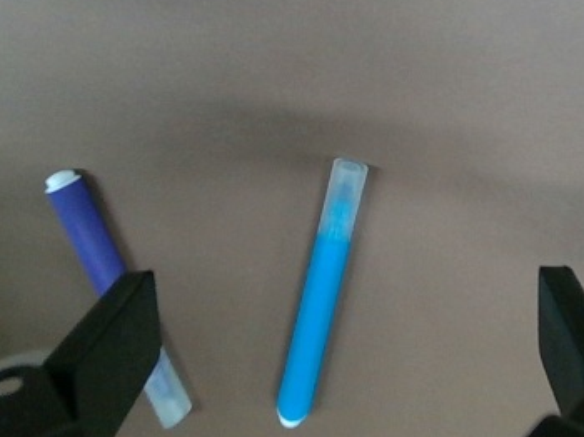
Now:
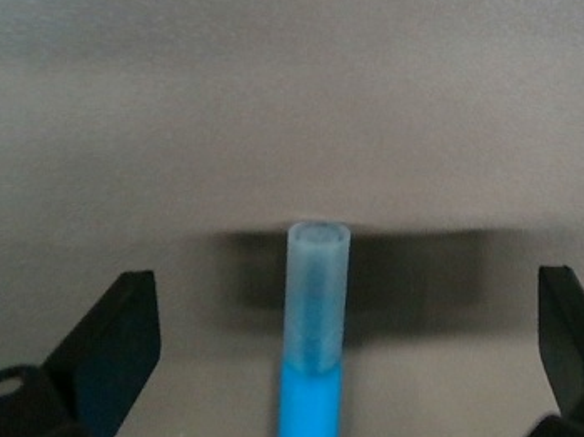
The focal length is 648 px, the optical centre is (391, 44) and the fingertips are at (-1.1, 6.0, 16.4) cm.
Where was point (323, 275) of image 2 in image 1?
[350, 188]
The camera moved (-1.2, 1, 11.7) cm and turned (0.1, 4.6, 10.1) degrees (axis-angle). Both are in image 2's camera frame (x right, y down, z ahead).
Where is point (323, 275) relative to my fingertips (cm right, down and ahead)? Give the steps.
Match in image 1: (350, 188)
Lens distortion: small
Corrected for the turn = (350, 188) rotated by (-0.1, -4.6, -10.1) degrees = (324, 200)
Parallax in y = 200 - 275 = -75 px
Pixels from centre = 200 - 44 = 156 px
Depth = (focal length * move down - pixels from centre * move ahead) / parallax = (648 * 1 - 156 * 11.7) / (-75) = (648 - 1825.2) / (-75) = -1177.2 / (-75) = 15.7 cm
Right of the camera = (x - centre x) * depth / focal length = (323 - 391) * 15.7 / 648 = -1.6 cm
Down from the camera = (y - centre y) * depth / focal length = (275 - 44) * 15.7 / 648 = 5.6 cm
From the fingertips = (right, down, depth) - fingertips = (-1.6, 5.6, 15.7) - (-1.1, 6.0, 16.4) = (-0.5, -0.4, -0.7) cm
Is that point where the fingertips would close? yes
